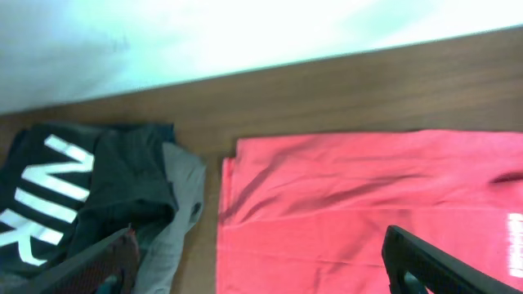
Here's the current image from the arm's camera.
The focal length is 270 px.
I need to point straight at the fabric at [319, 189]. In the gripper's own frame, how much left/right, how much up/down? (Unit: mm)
It's 97 mm right and 192 mm down.
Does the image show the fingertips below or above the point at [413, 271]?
The fingertips appear above the point at [413, 271] in the image.
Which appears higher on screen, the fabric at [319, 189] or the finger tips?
The fabric at [319, 189] is higher in the image.
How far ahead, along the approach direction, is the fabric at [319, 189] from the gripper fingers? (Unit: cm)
31 cm forward.
